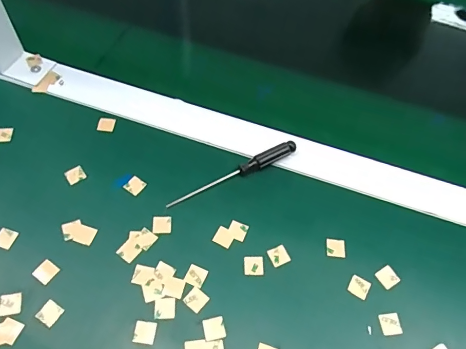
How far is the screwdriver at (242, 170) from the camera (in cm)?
36.6
